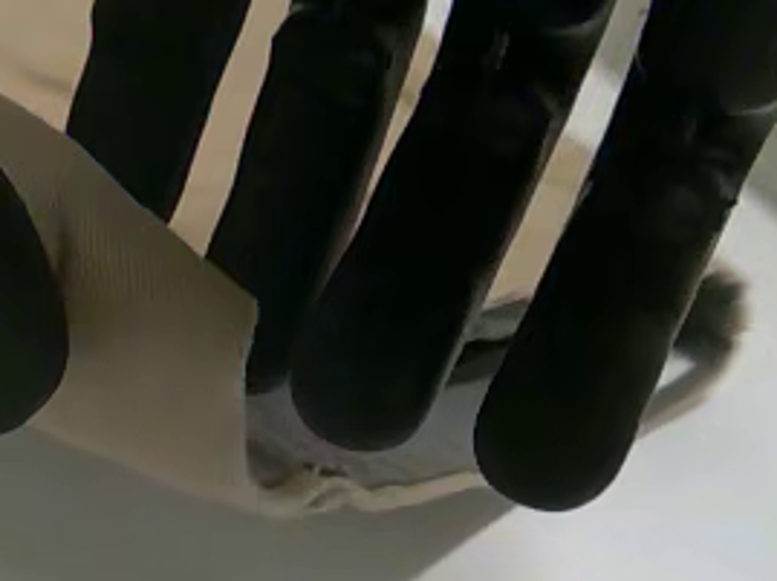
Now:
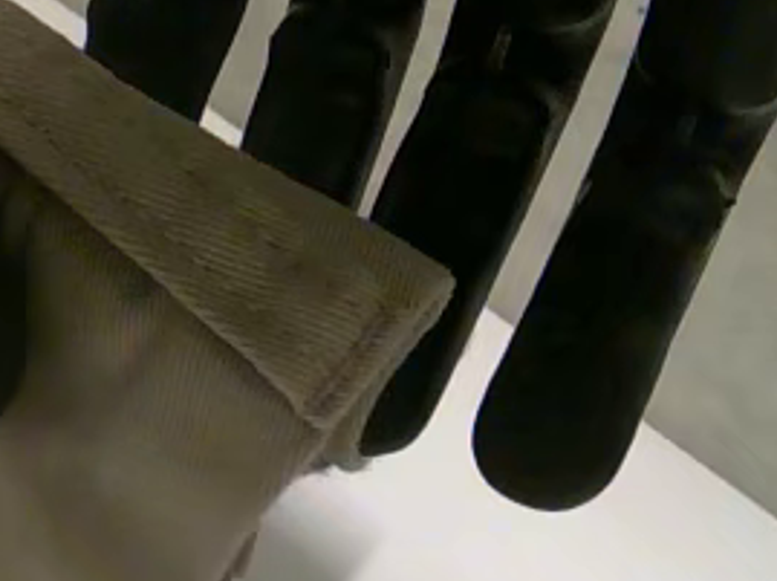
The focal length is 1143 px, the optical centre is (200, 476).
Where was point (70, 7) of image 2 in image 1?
hidden
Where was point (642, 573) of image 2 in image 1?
out of view
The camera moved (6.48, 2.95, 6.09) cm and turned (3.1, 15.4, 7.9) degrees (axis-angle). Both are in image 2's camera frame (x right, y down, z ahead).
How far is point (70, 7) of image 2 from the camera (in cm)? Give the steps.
In image 1: hidden, so can't triangulate
Estimated depth: about 68.8 cm
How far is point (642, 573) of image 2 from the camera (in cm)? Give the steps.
In image 1: out of view, so can't triangulate
Estimated depth: about 46.3 cm
